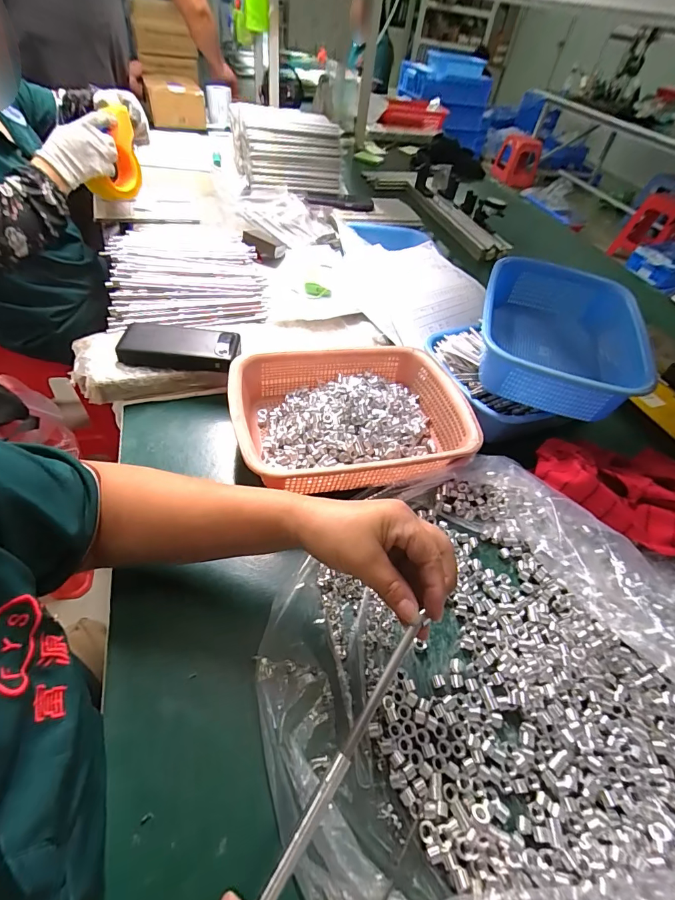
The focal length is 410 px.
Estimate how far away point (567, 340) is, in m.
0.521
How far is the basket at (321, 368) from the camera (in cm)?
52.7
